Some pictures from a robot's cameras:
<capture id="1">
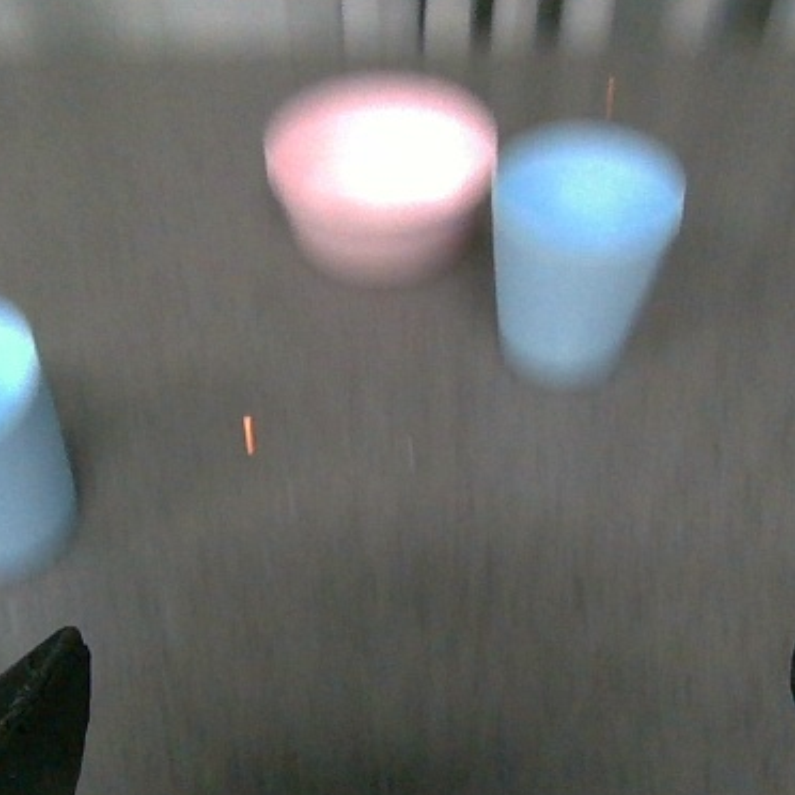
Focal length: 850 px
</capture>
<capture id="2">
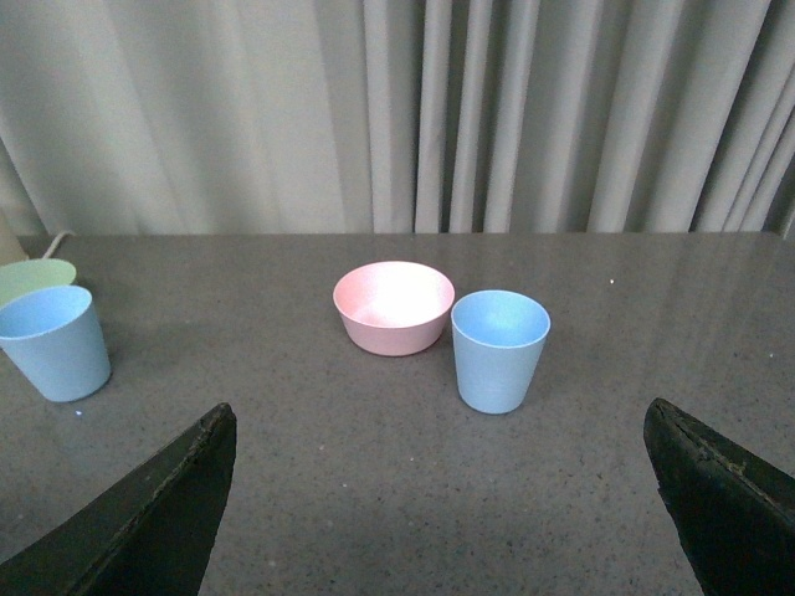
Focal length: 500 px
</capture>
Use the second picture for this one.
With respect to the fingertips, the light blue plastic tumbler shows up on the left side of the frame.
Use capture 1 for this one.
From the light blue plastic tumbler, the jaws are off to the left as seen in the photo.
